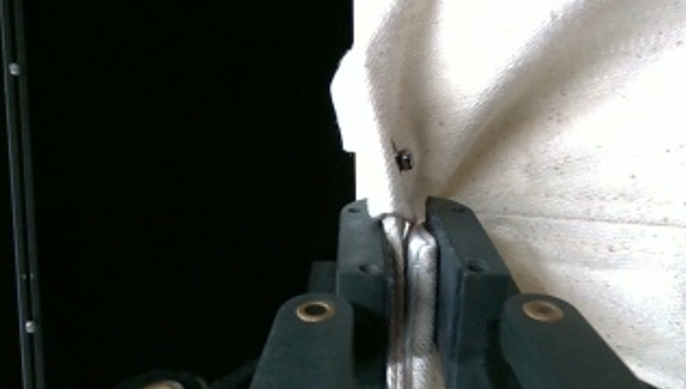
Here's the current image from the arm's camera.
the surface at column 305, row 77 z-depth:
1.160 m
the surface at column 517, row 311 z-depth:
0.073 m
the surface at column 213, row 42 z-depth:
1.109 m
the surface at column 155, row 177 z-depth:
1.115 m
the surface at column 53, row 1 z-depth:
1.024 m
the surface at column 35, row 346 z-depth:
1.077 m
